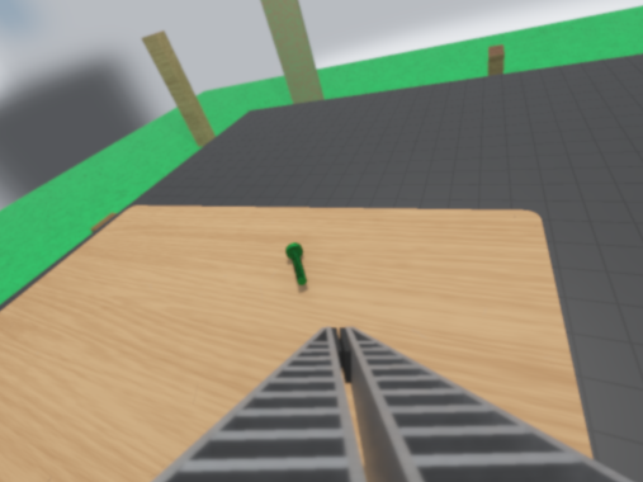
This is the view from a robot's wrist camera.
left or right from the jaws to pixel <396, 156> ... right
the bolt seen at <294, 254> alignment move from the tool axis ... left 26 mm, up 17 mm
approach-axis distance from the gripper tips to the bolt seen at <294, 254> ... 135 mm
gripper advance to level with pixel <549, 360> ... 30 mm
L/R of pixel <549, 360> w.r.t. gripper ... right
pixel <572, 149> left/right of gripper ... right
